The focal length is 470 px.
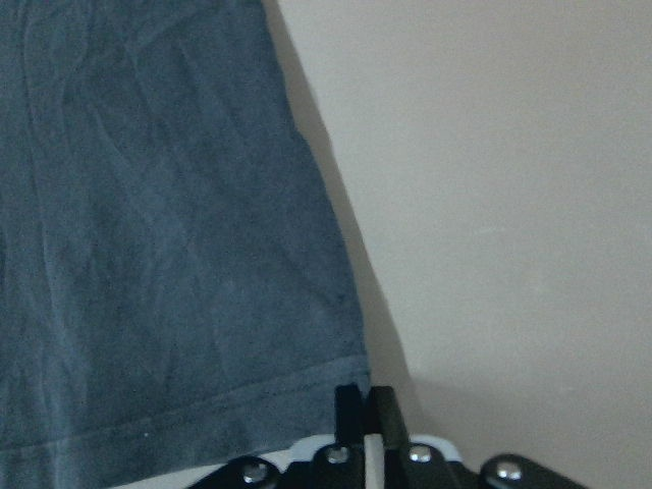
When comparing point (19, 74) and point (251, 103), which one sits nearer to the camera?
point (251, 103)

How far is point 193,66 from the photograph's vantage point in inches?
7.87

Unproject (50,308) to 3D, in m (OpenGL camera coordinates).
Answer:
(-0.118, -0.028, -0.200)

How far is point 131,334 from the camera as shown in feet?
0.61

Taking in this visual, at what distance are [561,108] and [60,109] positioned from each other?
21.5 centimetres

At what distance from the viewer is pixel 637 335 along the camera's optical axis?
0.13 meters

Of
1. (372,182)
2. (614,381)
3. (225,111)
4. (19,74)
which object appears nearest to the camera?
(614,381)

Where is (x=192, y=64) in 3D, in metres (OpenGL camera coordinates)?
(-0.058, 0.076, -0.200)

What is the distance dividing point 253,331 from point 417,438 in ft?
0.25

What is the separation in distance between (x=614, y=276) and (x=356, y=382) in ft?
0.28

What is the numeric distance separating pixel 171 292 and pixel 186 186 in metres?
0.04

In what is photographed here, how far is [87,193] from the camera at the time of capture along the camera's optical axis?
0.676 feet

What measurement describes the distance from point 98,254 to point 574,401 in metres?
0.18

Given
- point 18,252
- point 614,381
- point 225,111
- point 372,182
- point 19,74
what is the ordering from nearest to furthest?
point 614,381
point 372,182
point 225,111
point 18,252
point 19,74

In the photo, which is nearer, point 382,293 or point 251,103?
point 382,293

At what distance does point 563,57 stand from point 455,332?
96 millimetres

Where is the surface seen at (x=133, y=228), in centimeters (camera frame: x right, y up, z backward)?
(-8.0, 0.6, -19.5)

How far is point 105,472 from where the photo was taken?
180 millimetres

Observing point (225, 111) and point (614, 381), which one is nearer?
point (614, 381)

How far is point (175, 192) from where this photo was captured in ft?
0.62

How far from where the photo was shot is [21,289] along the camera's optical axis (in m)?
0.21

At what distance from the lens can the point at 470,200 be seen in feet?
0.51

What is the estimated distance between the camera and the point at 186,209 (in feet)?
0.61
